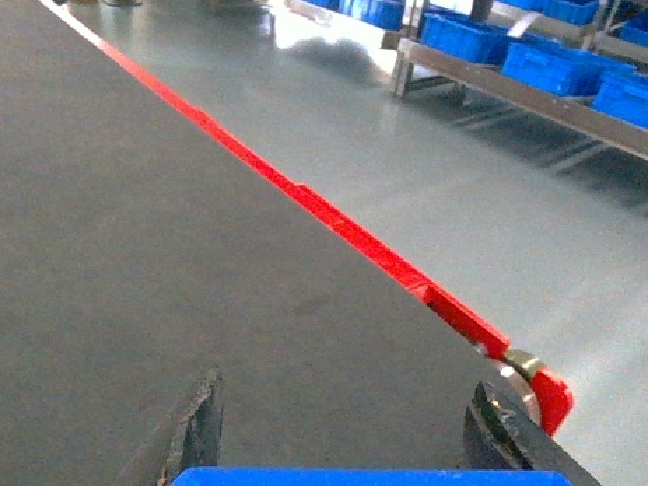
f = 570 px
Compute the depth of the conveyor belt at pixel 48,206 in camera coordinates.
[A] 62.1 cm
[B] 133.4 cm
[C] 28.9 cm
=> A
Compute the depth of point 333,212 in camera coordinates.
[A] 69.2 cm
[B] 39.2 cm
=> A
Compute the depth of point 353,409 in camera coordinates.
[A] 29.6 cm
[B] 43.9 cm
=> B
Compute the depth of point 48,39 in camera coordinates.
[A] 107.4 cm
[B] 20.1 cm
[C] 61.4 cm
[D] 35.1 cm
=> A
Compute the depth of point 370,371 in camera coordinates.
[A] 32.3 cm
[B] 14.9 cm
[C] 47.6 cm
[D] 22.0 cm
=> C
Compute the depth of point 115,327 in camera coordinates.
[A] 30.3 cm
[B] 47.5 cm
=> B
